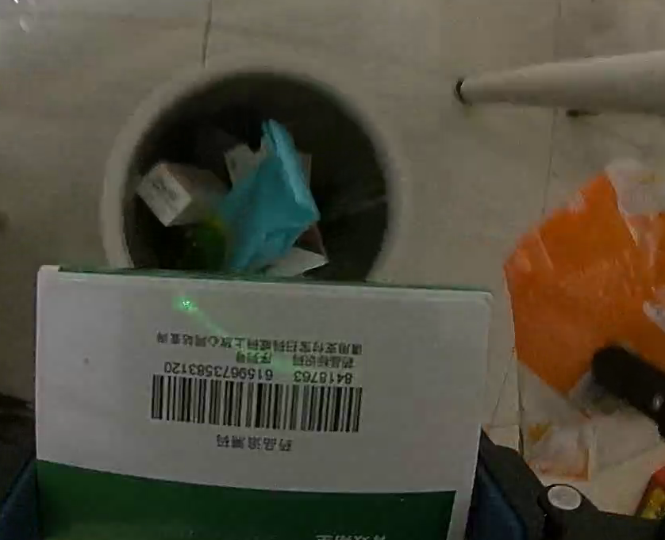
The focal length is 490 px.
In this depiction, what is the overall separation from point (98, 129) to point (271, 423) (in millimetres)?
577

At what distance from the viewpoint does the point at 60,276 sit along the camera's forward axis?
0.075 meters

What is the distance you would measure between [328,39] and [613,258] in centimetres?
54.3

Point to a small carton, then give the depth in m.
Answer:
[170,194], 0.383 m

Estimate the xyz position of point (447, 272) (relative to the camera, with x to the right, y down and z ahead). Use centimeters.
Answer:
(18.0, 0.4, 75.1)

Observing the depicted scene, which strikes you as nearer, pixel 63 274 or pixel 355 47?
pixel 63 274

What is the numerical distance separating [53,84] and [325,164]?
1.193 ft

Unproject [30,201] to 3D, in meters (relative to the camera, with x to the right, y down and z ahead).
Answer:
(-0.381, -0.089, 0.531)

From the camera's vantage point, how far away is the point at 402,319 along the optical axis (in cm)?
8.0

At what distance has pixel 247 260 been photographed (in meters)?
0.402

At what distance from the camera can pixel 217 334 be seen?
0.252 ft

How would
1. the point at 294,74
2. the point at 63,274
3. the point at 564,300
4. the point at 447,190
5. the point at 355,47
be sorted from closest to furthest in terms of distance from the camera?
the point at 63,274 < the point at 564,300 < the point at 294,74 < the point at 355,47 < the point at 447,190

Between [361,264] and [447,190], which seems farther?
[447,190]

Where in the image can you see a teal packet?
[269, 202]

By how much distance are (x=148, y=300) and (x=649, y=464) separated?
1641 mm

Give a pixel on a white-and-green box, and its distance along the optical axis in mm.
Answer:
(261,400), 77 mm

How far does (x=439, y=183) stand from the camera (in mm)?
711

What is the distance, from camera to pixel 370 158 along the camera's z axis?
0.410 m

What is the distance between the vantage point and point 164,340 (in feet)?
0.249

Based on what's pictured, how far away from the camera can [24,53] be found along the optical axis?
0.482 metres
